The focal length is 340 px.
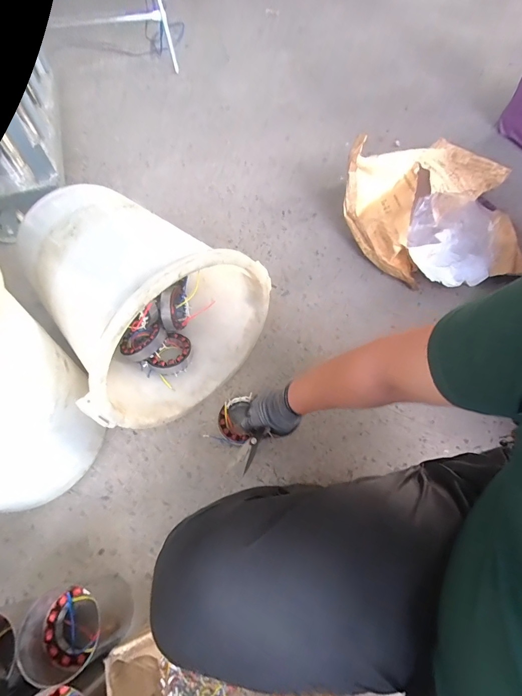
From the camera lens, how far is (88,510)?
73.9 centimetres

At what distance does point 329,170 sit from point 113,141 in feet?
2.93

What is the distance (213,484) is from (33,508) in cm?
39.0

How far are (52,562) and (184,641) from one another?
0.56 meters

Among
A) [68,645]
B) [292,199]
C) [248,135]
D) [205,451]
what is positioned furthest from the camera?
[248,135]

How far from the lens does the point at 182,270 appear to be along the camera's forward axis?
1.794 ft

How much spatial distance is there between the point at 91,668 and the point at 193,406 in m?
0.47

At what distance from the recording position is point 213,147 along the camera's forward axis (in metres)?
1.37

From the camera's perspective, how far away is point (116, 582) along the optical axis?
673 millimetres

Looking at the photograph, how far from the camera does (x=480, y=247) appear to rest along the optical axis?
1003 mm

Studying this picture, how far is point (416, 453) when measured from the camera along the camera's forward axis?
2.608 ft

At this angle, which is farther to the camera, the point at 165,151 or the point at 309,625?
the point at 165,151

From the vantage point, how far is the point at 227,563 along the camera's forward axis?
33.3 centimetres

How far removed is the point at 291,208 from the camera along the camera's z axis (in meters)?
1.23

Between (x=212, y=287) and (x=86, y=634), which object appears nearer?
(x=86, y=634)

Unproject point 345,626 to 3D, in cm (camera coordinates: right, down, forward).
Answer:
(7.9, 25.8, 31.6)

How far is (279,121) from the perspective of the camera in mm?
1436

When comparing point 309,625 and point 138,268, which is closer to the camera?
point 309,625

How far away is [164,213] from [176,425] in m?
0.81

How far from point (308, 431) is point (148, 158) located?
120.6 centimetres

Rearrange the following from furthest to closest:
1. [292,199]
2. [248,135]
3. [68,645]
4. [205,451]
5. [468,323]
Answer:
1. [248,135]
2. [292,199]
3. [205,451]
4. [68,645]
5. [468,323]

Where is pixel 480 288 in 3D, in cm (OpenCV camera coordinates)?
(64.8, -17.5, 100.8)

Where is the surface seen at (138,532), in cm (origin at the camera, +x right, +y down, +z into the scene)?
(-25.9, 38.7, 71.8)
